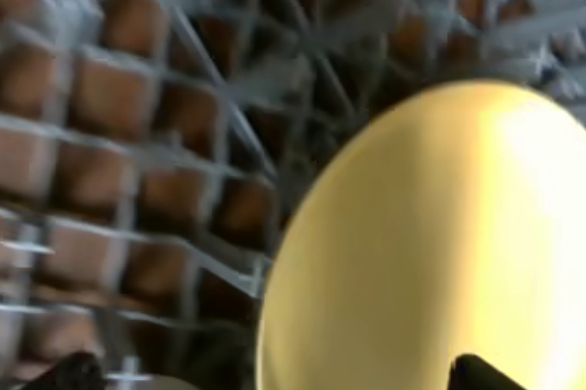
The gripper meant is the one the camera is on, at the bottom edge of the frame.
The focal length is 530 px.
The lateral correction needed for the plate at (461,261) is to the right.
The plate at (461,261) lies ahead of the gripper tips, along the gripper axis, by 126 mm.
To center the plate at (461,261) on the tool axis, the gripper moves 85 mm right and 56 mm down.
